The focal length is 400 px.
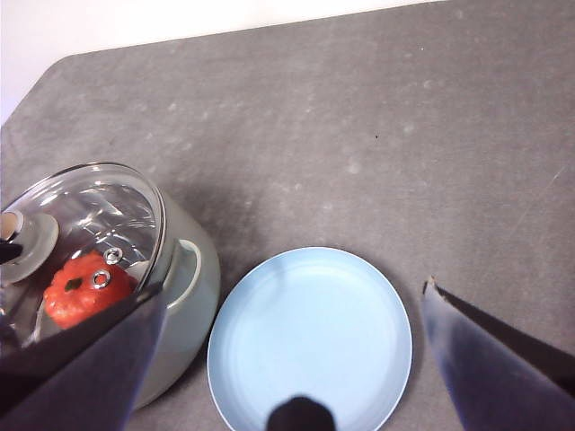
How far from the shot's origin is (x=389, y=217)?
45.7 centimetres

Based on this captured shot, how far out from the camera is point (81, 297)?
0.39 metres

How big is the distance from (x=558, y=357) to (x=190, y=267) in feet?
1.07

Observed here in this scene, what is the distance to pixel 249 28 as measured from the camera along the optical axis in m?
0.77

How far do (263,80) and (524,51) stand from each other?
376mm

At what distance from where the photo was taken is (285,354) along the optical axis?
406mm

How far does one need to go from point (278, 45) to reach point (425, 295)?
665 mm

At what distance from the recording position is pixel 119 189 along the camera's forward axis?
1.419 feet

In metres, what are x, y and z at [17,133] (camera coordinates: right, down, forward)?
(-0.556, -0.163, 0.816)

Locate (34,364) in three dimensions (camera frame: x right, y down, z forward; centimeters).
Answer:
(-5.0, 2.9, 7.8)

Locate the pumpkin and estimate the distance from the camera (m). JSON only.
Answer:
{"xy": [84, 289], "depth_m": 0.393}

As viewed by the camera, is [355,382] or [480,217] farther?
[480,217]

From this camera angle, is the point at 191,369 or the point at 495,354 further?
the point at 191,369

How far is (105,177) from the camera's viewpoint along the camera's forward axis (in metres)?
0.43

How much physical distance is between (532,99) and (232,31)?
1.790ft

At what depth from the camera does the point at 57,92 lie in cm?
86.0

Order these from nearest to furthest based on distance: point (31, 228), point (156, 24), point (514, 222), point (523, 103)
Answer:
point (31, 228)
point (514, 222)
point (523, 103)
point (156, 24)

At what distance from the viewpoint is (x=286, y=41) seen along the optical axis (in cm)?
71.0
